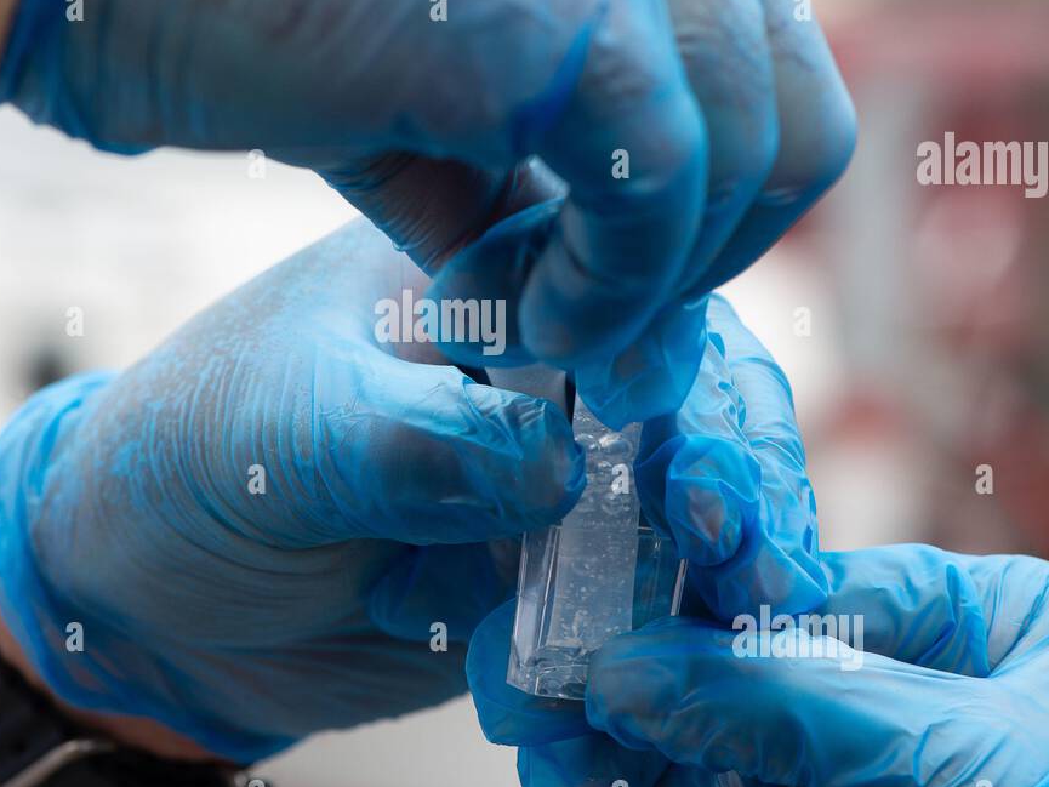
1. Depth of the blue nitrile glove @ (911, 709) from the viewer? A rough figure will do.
35 cm
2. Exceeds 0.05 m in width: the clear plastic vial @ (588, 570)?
no
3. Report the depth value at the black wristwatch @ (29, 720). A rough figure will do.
44 cm
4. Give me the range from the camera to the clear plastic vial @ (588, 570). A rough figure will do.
37 cm
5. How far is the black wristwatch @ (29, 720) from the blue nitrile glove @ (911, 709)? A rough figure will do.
19 cm
